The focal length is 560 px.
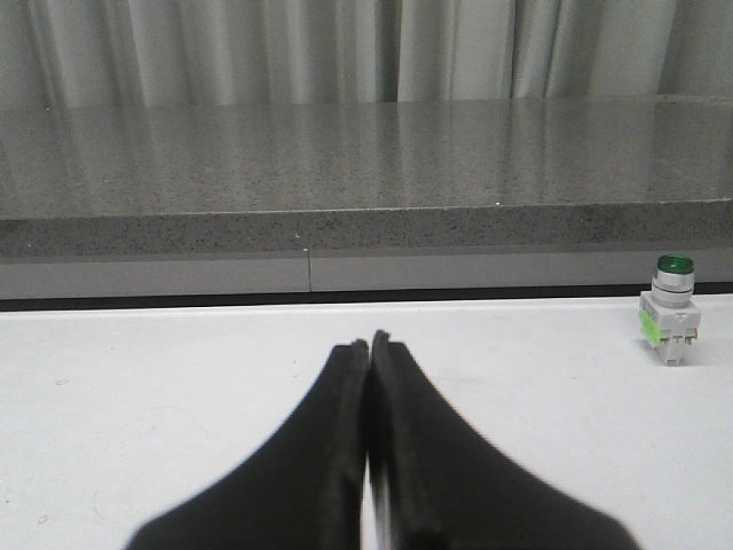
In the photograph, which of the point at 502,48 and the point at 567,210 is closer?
the point at 567,210

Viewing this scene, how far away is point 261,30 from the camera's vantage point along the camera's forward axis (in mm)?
1079

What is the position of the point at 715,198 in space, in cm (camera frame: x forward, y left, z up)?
(49.1, -30.2, 4.4)

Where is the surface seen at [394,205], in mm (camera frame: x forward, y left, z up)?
(509, -25, 40)

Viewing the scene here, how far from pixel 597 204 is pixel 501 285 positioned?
0.12 m

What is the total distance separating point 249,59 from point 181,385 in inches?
31.88

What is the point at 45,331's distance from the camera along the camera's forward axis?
1.686ft

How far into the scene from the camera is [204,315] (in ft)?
1.74

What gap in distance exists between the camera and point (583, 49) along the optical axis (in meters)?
1.08

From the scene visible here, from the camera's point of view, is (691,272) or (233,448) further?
(691,272)

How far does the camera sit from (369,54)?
3.433 feet

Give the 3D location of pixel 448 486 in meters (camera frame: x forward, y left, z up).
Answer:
(0.067, -0.010, -0.028)

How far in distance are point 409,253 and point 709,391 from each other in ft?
0.85

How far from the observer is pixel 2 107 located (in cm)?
112.0

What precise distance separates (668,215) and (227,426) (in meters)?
0.41

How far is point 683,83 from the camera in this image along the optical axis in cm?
113.4

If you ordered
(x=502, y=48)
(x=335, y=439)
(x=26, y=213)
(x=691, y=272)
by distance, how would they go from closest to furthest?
1. (x=335, y=439)
2. (x=691, y=272)
3. (x=26, y=213)
4. (x=502, y=48)

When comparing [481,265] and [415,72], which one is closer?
[481,265]

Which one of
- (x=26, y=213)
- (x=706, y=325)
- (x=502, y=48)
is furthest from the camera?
(x=502, y=48)

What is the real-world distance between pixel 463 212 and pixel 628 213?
0.14m

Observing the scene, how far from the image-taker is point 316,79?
3.549 ft

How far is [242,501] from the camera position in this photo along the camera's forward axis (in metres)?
0.06

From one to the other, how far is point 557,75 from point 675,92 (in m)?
0.27
